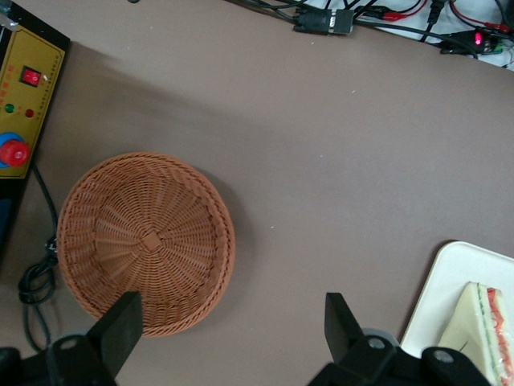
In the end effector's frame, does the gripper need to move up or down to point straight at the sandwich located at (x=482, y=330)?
Down
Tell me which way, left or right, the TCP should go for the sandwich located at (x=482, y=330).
right
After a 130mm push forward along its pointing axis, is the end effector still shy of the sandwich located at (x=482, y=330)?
Yes
